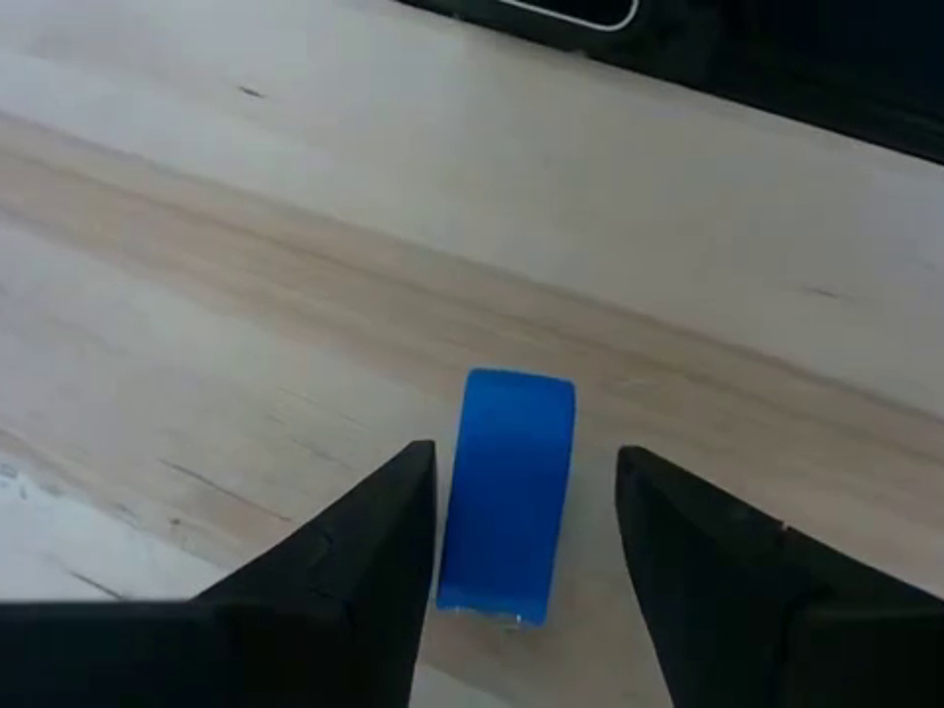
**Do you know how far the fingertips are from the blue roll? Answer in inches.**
0.3 inches

